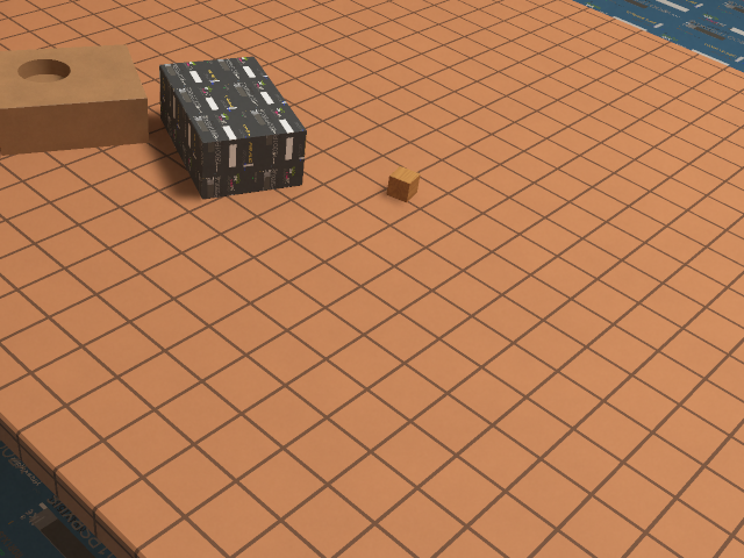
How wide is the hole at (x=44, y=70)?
5 cm
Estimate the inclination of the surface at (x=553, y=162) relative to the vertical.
90°
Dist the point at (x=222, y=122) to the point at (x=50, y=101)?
16 cm
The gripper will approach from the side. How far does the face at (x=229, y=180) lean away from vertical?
0°
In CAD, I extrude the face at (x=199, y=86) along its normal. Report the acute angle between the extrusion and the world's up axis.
0°
